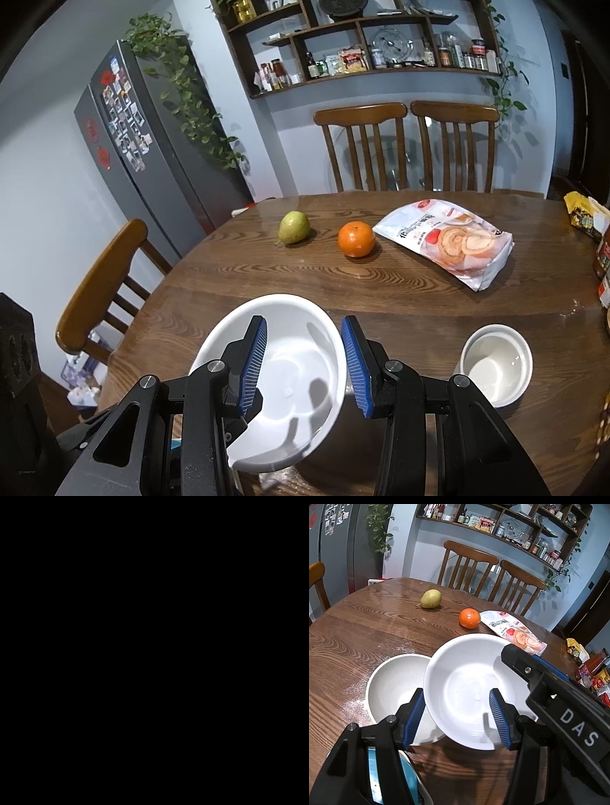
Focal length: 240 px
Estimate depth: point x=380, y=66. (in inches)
28.9 inches
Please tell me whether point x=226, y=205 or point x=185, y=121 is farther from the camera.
point x=226, y=205
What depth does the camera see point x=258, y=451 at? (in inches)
4.5 inches
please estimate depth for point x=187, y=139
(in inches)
39.4 inches
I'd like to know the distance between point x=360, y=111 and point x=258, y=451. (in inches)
45.0 inches
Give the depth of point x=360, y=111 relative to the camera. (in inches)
34.6 inches
